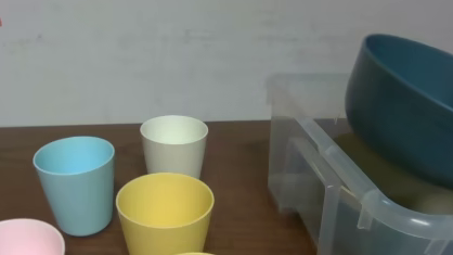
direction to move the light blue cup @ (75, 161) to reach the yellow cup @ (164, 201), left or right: right
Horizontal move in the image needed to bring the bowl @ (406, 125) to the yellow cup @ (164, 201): left.
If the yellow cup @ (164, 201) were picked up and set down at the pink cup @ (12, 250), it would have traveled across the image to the left.
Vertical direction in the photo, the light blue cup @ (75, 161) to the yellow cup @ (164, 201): down.
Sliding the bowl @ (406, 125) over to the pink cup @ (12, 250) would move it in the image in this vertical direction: down.
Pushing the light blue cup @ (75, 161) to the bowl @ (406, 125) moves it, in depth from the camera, closer
